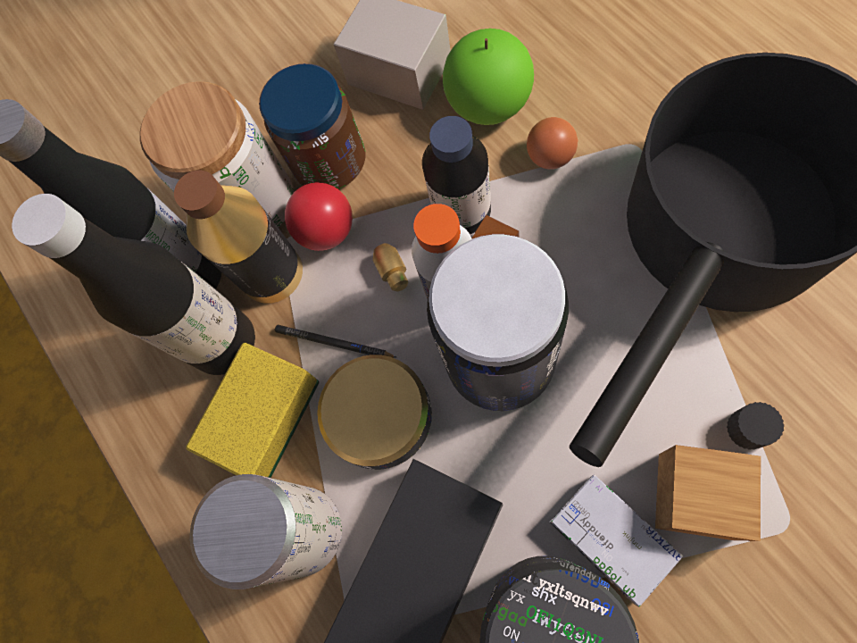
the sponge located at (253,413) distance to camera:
50.0 centimetres
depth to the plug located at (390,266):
54.1 centimetres
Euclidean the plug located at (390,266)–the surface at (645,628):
32.8 centimetres
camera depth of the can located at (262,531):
38.9 centimetres
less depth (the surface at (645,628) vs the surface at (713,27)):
The surface at (645,628)
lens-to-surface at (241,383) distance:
50.9 centimetres
